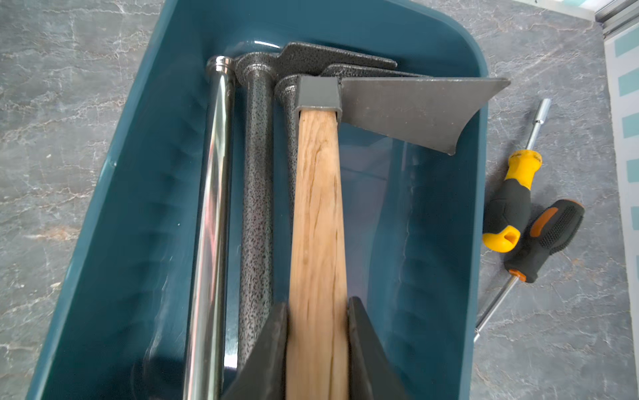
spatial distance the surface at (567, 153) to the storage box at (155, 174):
44 cm
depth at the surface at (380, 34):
20 cm
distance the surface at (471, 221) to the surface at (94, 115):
34 cm
